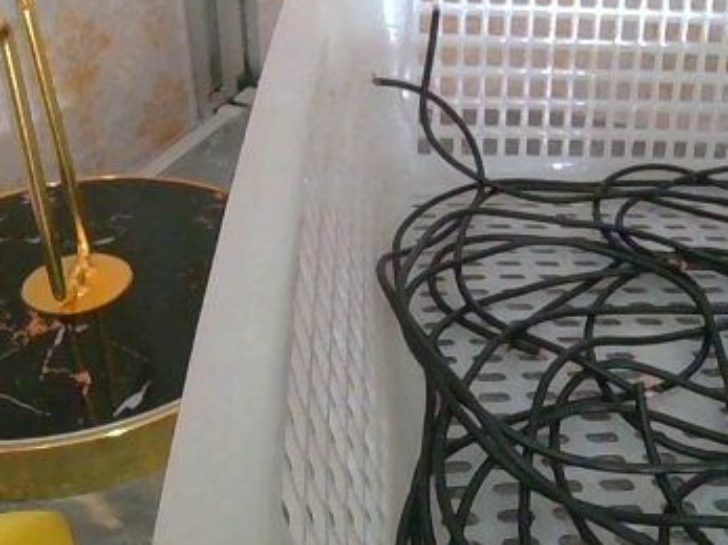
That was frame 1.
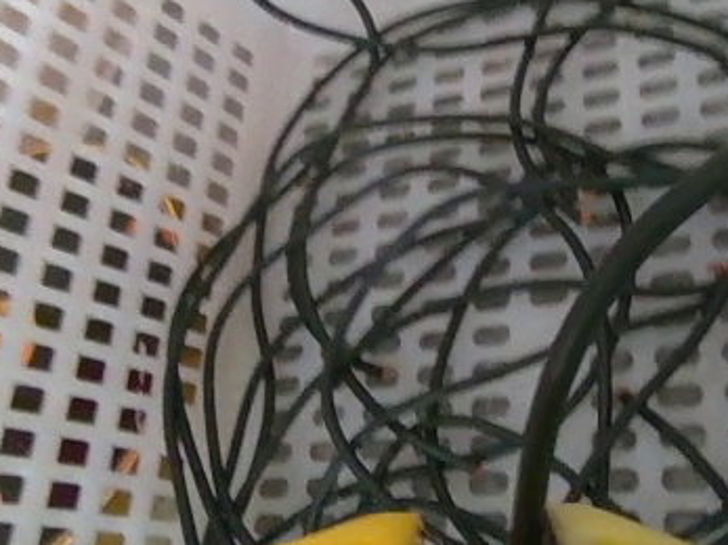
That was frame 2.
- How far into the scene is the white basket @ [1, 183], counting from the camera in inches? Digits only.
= 8
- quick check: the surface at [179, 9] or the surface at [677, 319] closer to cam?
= surface at [677, 319]
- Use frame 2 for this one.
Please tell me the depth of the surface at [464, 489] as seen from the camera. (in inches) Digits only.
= 8
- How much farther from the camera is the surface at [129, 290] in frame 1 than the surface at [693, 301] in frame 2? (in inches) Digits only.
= 4
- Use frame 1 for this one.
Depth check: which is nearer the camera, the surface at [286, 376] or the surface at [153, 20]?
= surface at [286, 376]
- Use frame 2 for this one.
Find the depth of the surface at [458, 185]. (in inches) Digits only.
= 9
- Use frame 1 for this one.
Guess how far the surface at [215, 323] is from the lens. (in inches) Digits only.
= 6
